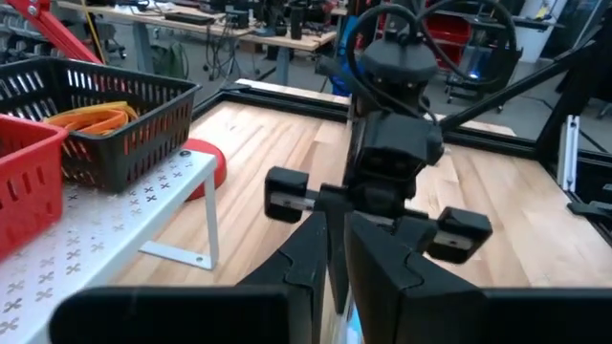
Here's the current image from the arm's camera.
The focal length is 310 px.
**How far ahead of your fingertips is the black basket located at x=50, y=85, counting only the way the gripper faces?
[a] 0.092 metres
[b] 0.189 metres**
[b] 0.189 metres

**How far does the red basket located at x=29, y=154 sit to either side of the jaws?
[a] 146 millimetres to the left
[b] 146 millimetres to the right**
[a] 146 millimetres to the left

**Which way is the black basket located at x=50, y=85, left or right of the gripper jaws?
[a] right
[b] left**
[b] left

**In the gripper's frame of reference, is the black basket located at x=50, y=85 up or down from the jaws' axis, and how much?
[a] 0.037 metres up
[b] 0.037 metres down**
[a] 0.037 metres up

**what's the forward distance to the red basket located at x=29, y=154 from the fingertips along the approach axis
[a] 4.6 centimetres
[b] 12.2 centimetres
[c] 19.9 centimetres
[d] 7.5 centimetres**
[a] 4.6 centimetres

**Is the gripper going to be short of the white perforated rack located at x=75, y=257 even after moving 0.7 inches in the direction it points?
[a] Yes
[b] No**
[a] Yes

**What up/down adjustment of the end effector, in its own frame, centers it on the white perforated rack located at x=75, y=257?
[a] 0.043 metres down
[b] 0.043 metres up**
[a] 0.043 metres down

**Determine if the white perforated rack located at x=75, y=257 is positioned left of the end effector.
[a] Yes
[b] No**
[a] Yes

